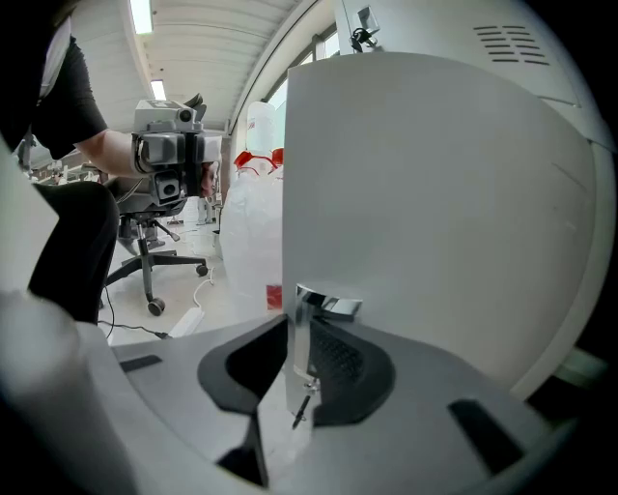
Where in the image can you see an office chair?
(144, 250)

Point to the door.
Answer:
(434, 193)

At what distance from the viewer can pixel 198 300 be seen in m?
0.53

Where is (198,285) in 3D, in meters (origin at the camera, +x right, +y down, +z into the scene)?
(-0.548, 0.206, 0.646)

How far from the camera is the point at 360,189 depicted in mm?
89

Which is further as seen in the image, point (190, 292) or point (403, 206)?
point (190, 292)

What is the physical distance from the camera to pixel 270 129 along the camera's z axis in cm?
107.3

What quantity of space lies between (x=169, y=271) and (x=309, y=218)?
111.2 cm

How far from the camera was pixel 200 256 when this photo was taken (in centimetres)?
104.1

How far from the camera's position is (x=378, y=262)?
0.09m

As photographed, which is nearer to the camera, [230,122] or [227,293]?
[227,293]

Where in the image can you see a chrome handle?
[329, 305]

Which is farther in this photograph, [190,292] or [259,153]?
[259,153]

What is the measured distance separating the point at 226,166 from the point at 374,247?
467.4 centimetres

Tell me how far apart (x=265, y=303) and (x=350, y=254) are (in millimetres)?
231

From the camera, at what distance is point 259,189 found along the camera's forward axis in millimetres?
227

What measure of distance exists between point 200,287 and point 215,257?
0.47 metres

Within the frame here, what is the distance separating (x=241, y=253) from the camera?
0.25 metres

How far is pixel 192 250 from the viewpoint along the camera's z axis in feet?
3.86

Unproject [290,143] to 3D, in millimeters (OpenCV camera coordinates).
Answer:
(-11, -79, 99)
